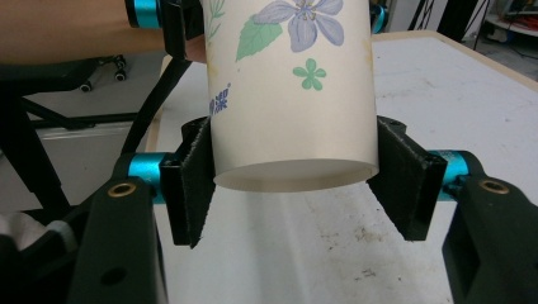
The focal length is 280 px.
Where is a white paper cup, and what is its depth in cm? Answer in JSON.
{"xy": [293, 123], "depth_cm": 7.2}
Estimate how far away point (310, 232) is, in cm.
22.0
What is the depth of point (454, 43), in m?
0.549
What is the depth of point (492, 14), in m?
2.348
